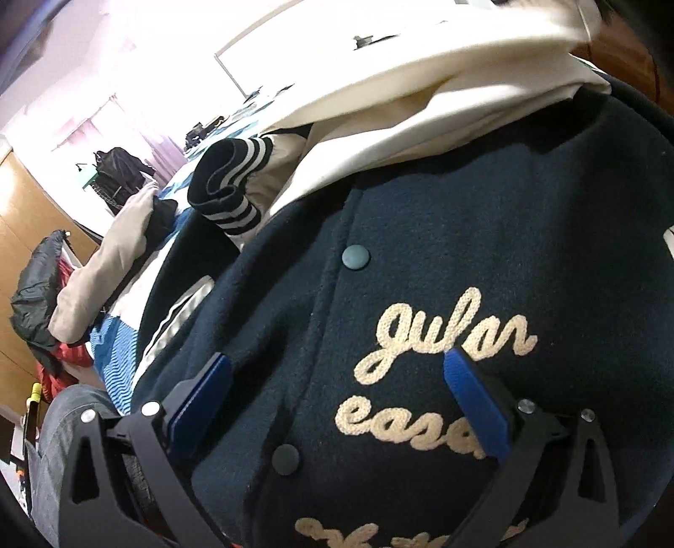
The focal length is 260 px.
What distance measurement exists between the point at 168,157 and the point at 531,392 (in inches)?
189.35

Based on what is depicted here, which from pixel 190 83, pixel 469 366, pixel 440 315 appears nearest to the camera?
pixel 469 366

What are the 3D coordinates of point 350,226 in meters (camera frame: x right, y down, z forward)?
(0.007, -0.030, 0.140)

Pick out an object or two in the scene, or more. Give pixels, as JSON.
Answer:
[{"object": "beige garment", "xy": [105, 261]}, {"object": "navy jacket", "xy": [485, 236]}]

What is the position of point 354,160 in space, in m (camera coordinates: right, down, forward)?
(0.010, -0.077, 0.153)

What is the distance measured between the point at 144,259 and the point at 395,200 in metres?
0.53

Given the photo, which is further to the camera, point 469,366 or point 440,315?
point 440,315

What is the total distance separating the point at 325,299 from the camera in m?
0.12

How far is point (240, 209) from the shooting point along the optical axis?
19.2cm

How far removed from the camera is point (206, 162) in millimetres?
185

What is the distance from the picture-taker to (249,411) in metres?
0.11

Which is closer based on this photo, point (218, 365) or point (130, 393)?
point (218, 365)

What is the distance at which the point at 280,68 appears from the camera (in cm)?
126.8

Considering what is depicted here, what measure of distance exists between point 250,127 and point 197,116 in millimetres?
1746

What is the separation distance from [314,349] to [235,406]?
5.5cm

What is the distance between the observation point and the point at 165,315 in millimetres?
197

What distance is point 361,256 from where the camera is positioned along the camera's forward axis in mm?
128

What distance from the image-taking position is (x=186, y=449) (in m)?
0.06
